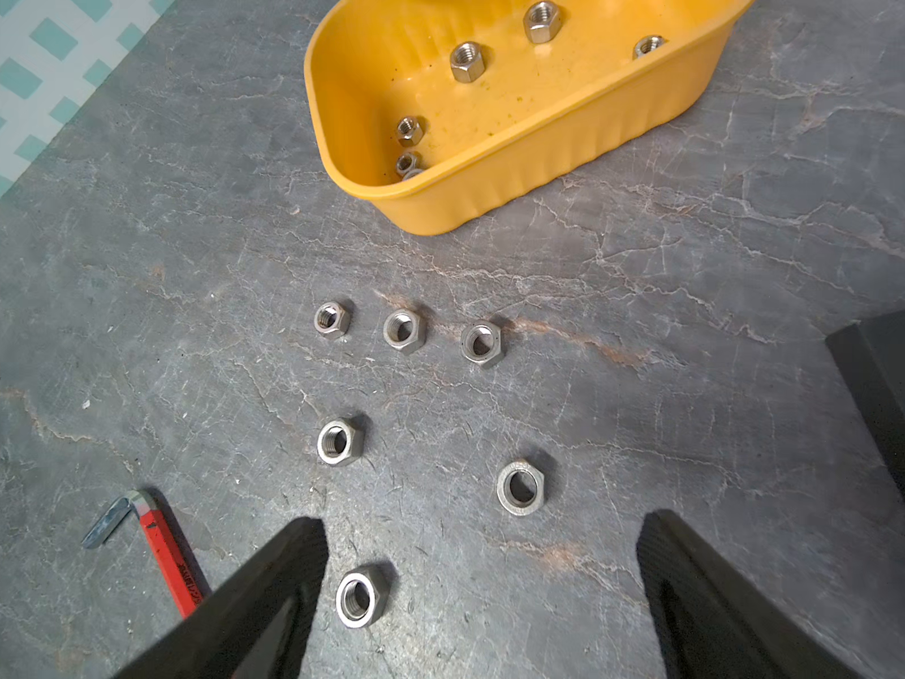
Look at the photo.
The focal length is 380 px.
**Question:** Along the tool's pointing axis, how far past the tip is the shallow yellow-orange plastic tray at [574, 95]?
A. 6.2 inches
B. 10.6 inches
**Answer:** A

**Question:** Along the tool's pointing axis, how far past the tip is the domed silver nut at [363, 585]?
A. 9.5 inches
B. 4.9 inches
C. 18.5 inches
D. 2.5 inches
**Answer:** D

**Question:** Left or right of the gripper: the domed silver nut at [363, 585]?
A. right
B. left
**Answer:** B

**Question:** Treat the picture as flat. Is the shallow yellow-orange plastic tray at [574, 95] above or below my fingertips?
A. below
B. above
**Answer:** B

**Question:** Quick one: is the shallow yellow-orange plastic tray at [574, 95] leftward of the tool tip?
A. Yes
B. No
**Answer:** B

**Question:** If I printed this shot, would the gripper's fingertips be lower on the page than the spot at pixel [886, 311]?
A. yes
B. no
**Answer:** A

